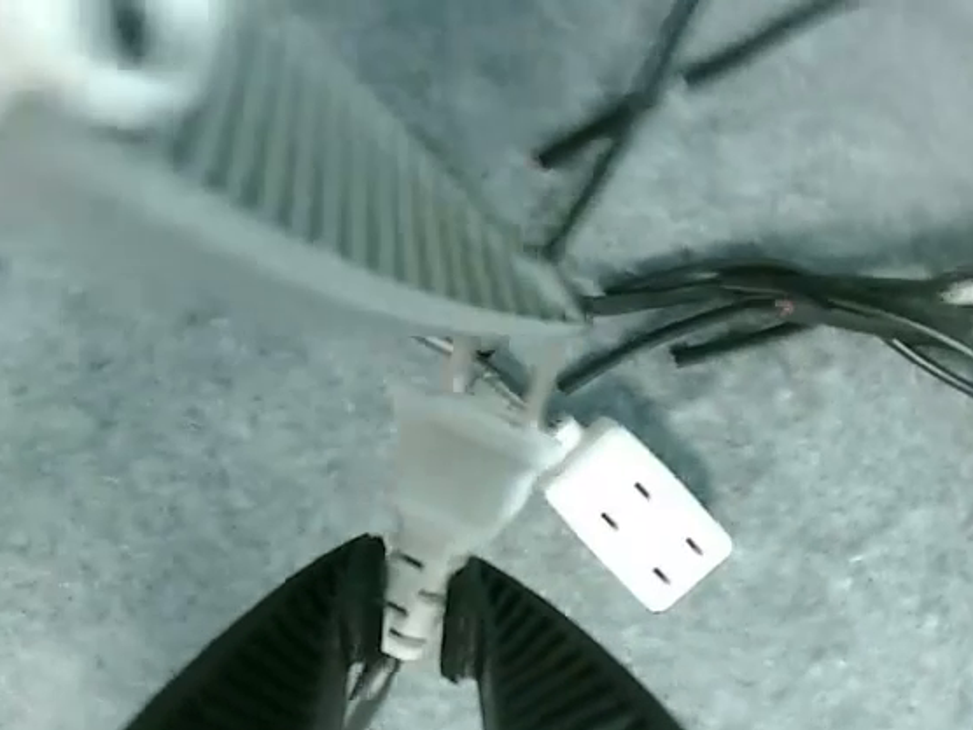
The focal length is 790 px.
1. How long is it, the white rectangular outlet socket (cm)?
4.9
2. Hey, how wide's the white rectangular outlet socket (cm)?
3.0
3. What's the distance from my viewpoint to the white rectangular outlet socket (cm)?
20.8
